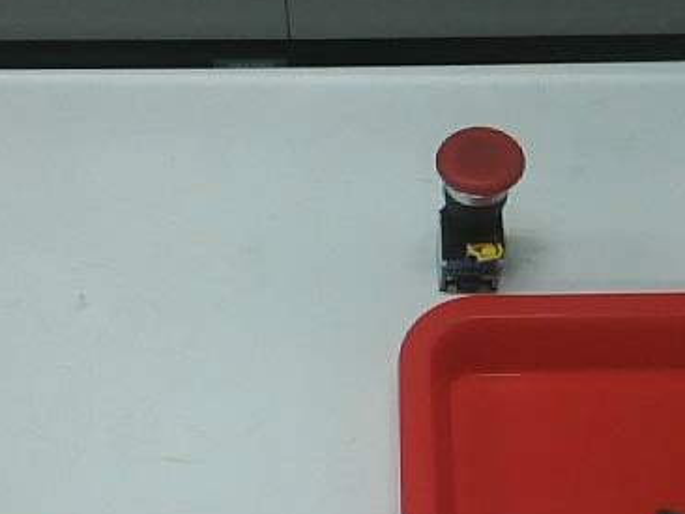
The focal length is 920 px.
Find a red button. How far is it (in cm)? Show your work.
Pixel: (480, 159)
Endpoints: (437, 161), (524, 161)
Size in the image = 524 - 437 = 87 px
Real size ≈ 3.7 cm
Distance = focal length * real size / size in the image = 920 * 3.7 / 87 = 39.1 cm
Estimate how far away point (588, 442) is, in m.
0.402
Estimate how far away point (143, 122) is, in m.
0.512
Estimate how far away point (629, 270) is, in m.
0.456
